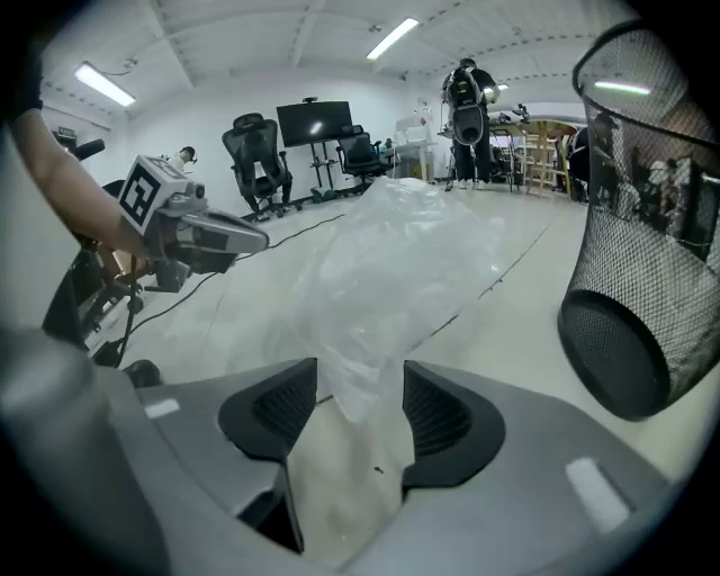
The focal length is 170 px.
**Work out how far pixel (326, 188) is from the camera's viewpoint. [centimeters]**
Depth: 258.4 cm.

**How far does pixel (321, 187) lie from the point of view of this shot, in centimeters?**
264.6 cm from the camera.

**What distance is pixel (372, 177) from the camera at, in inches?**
It's 122.6 in away.

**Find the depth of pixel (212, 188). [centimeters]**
Roughly 210.1 cm from the viewpoint.

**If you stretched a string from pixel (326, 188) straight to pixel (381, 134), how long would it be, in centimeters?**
About 193.5 cm apart.

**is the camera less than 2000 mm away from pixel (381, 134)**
No.

